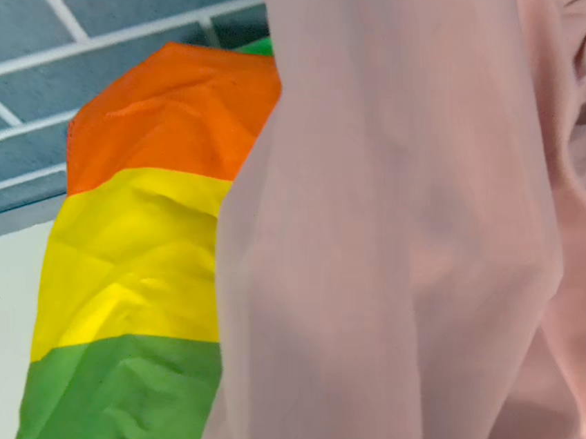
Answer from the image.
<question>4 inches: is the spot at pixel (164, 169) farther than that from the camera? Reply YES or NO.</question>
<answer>YES</answer>
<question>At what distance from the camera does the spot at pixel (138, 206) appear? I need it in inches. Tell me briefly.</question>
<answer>Depth: 8.3 inches.</answer>
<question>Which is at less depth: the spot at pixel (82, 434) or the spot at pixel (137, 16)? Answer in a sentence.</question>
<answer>That would be the spot at pixel (82, 434).</answer>
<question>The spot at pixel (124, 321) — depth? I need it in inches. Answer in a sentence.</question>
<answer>I'd estimate 7.6 inches.</answer>
